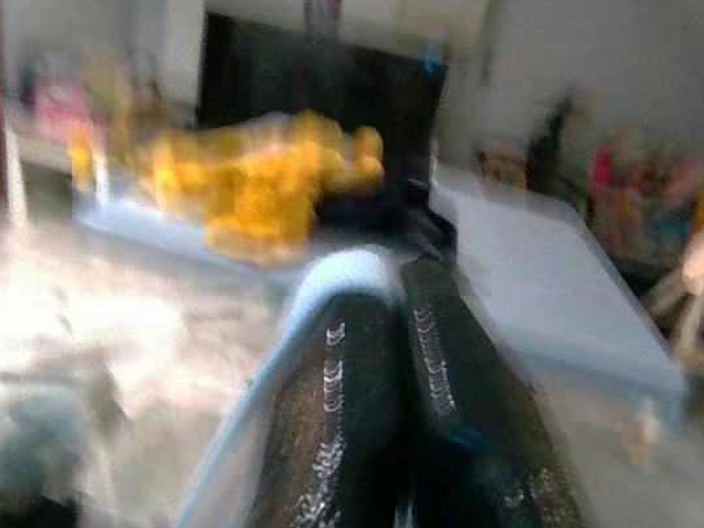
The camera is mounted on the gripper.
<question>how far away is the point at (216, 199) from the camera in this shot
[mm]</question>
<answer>Approx. 800mm</answer>
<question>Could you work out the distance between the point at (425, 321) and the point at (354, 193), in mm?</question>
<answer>Approx. 746mm</answer>
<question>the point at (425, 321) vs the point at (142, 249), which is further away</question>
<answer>The point at (142, 249)</answer>
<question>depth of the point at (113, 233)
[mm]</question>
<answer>Approx. 731mm</answer>
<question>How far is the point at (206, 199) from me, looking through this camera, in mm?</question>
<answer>Approx. 798mm</answer>
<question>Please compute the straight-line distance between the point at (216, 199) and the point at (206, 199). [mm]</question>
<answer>Approx. 15mm</answer>
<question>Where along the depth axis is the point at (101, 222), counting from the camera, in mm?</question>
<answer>Approx. 731mm</answer>
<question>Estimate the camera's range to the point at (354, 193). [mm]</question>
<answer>Approx. 811mm</answer>
